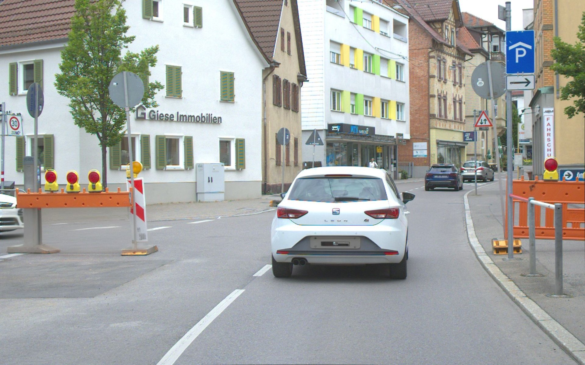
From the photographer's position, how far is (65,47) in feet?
112

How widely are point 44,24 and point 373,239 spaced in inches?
1028

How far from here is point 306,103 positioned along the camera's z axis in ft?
175

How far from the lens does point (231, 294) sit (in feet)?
39.1

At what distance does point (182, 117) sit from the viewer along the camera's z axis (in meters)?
37.1

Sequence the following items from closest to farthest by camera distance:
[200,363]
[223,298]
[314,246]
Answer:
[200,363], [223,298], [314,246]

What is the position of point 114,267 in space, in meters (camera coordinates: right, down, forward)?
(-2.57, 1.29, 15.17)

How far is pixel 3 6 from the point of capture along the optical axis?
38.8m

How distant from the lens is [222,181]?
1502 inches

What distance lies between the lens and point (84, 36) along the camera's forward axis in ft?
99.3

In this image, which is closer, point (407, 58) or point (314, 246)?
point (314, 246)

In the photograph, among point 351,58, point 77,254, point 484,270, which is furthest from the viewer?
point 351,58

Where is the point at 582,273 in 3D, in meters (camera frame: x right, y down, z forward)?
(3.77, 1.22, 13.47)

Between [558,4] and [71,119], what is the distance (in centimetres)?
2035

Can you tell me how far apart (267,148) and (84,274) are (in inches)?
1055

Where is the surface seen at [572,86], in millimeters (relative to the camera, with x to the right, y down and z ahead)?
(11332, -3691, 41889)

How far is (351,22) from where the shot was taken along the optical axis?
2642 inches

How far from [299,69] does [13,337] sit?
142 ft

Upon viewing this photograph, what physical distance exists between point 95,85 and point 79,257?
15.3m

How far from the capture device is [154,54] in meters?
35.9

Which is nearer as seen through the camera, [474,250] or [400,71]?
[474,250]

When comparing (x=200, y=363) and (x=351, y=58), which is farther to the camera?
(x=351, y=58)

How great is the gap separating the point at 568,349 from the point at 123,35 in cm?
2494
